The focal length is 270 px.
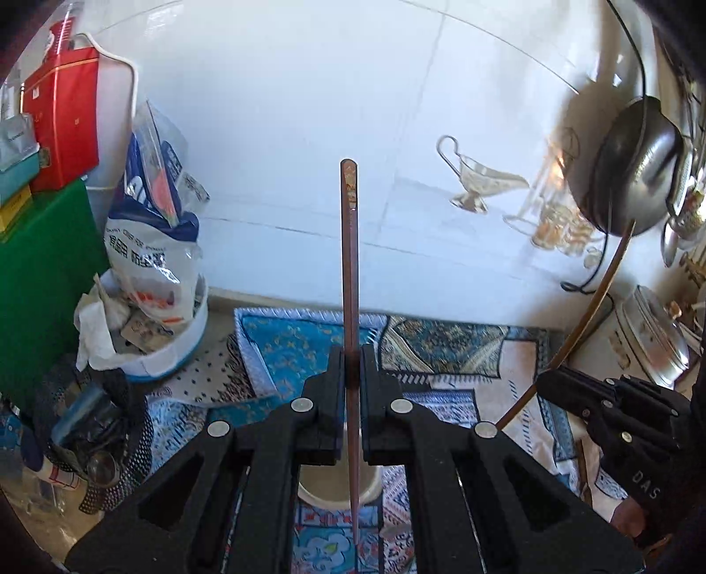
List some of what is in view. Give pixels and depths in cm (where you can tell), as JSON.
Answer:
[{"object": "patterned cloth", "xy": [445, 349], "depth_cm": 45.3}, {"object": "white cup", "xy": [326, 490], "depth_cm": 20.1}, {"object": "dark brown chopstick", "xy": [349, 265]}, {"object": "white tiled wall", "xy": [309, 110], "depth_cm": 23.4}]

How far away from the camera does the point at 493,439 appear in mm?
60

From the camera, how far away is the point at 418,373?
0.42 m

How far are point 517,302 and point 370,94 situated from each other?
0.40 metres

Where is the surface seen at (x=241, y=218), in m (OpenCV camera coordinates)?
(-0.143, -0.084, 0.319)

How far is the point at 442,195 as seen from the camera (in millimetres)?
296

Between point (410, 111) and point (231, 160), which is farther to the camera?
point (231, 160)

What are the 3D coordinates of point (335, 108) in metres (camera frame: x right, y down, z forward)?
(-0.019, -0.179, 0.233)

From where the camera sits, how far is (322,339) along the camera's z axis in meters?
0.43

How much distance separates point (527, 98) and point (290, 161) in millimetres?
282

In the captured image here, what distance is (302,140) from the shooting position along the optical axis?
0.841 feet

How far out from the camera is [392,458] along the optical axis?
0.224ft

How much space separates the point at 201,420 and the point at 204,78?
0.41 meters

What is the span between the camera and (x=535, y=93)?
19.6cm

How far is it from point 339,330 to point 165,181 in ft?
1.08

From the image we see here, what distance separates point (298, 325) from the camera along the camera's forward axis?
1.383 ft

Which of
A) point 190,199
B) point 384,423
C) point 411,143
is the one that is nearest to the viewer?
point 384,423

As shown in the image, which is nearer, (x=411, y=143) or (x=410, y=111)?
(x=410, y=111)
